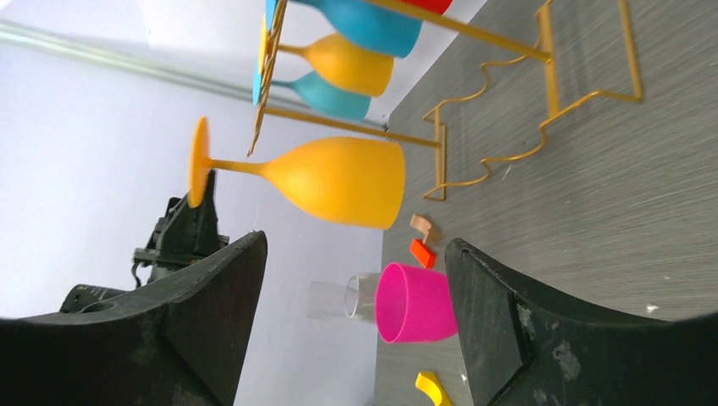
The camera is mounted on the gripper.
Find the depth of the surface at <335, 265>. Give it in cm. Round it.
Approx. 90 cm
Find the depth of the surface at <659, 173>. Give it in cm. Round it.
Approx. 31 cm
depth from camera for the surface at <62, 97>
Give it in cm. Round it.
Approx. 78 cm
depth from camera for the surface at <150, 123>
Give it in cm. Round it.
Approx. 83 cm
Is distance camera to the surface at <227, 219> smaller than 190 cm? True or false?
True
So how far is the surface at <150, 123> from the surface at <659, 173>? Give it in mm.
Approx. 920 mm
